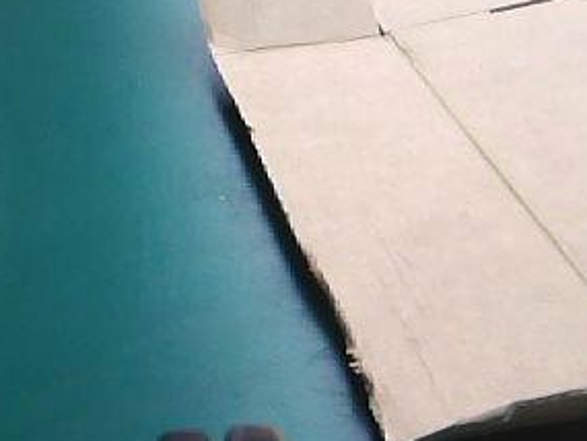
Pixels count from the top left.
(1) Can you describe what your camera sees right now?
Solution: A piece of creased cardboard with a rough, torn-looking edge fills the right side of the view. It lies over a smooth surface, with a dark shadow along its edge. Two dark, rounded tips, probably my gripper's, show at the bottom of the image.
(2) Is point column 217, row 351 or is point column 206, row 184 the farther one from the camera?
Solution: point column 206, row 184
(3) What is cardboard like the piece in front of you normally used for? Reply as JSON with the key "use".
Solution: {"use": "packing, storing and shipping goods"}
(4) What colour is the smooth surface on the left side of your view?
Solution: Teal (blue-green)
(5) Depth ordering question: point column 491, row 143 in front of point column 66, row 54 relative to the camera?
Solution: yes
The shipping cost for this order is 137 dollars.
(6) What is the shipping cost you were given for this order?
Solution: 137 dollars
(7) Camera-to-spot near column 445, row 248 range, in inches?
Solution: 16.5in
